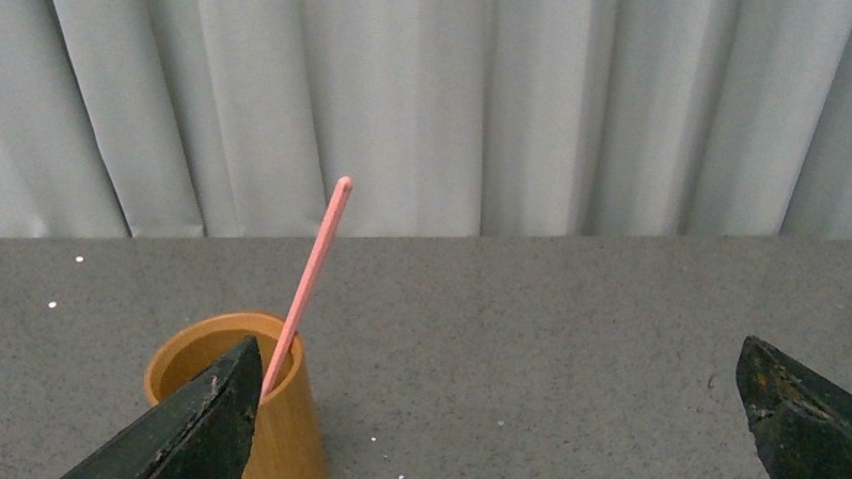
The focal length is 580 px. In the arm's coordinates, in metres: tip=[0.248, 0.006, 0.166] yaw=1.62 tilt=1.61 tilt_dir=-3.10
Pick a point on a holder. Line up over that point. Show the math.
Holder: pixel (274, 449)
Going straight down, the gripper lands: below the image
Offset right in the image ≈ -0.101 m
Offset up in the image ≈ 0.134 m
Image right, in the arm's axes = (cos(yaw), sin(yaw)) = (cos(1.62), sin(1.62)) = (-0.049, 0.999)
Image up, in the arm's axes = (-sin(yaw), cos(yaw)) = (-0.999, -0.049)
Move = offset right * image right + offset up * image up = -0.101 * (-0.049, 0.999) + 0.134 * (-0.999, -0.049) = (-0.129, -0.107) m
Goal = tip + move = (0.248, 0.006) + (-0.129, -0.107) = (0.119, -0.101) m
Distance to move = sqrt((-0.129)^2 + (-0.107)^2) = 0.168 m
Already lined up (within 0.02 m)? 0.168 >= 0.02, so no
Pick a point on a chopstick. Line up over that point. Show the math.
Chopstick: pixel (312, 277)
Going straight down, the gripper lands: below the image
Offset right in the image ≈ -0.080 m
Offset up in the image ≈ 0.182 m
Image right, in the arm's axes = (cos(yaw), sin(yaw)) = (cos(1.62), sin(1.62)) = (-0.049, 0.999)
Image up, in the arm's axes = (-sin(yaw), cos(yaw)) = (-0.999, -0.049)
Move = offset right * image right + offset up * image up = -0.080 * (-0.049, 0.999) + 0.182 * (-0.999, -0.049) = (-0.178, -0.089) m
Goal = tip + move = (0.248, 0.006) + (-0.178, -0.089) = (0.070, -0.083) m
Distance to move = sqrt((-0.178)^2 + (-0.089)^2) = 0.199 m
Already lined up (within 0.02 m)? 0.199 >= 0.02, so no
